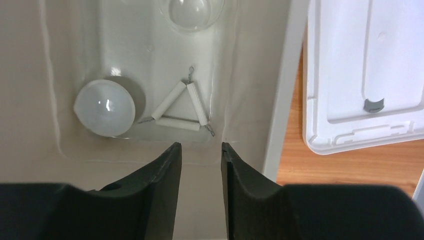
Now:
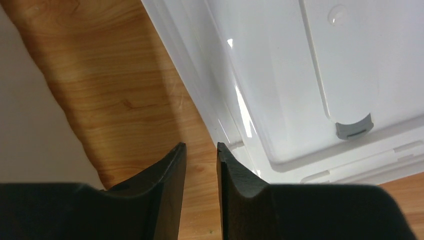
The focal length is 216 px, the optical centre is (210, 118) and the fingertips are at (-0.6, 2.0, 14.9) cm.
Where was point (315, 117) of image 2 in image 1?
[355, 93]
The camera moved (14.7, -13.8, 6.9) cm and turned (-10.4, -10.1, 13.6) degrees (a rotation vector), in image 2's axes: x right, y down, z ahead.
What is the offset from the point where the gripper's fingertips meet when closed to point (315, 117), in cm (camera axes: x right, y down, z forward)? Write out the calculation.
Match in image 1: (355, 93)
Lens distortion: small
Corrected for the turn = (355, 93) rotated by (10.4, 10.1, -13.6) degrees = (412, -2)
Disparity in y = -2 - 117 = -119 px
Pixels from centre = -2 - 118 = -120 px
Depth = (focal length × move down - pixels from centre × move ahead) / disparity = (216 × (-13.8) - (-120) × 6.9) / (-119) = (-2980.8 - (-828)) / (-119) = -2152.8 / (-119) = 18.1 cm
Right of the camera = (x - centre x) × depth / focal length = (315 - 210) × 18.1 / 216 = 8.8 cm
Down from the camera = (y - centre y) × depth / focal length = (117 - 118) × 18.1 / 216 = -0.1 cm
From the fingertips = (right, down, depth) - fingertips = (8.8, -0.1, 18.1) - (-0.6, 2.0, 14.9) = (9.4, -2.1, 3.2) cm
If I closed now, would that point be between the fingertips? no
